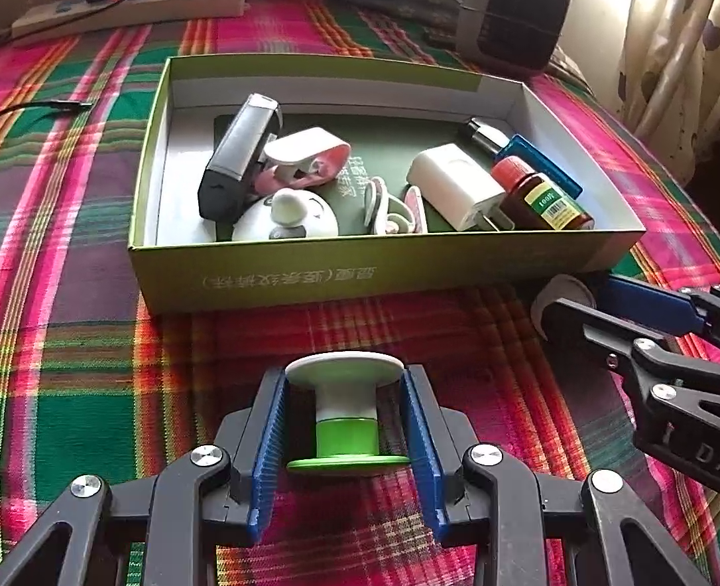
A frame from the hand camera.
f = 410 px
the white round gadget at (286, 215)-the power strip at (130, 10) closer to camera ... the white round gadget
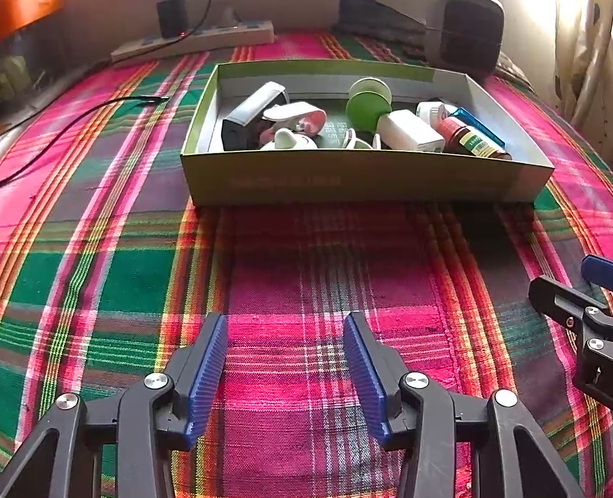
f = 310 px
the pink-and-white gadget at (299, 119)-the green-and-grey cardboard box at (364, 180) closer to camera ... the green-and-grey cardboard box
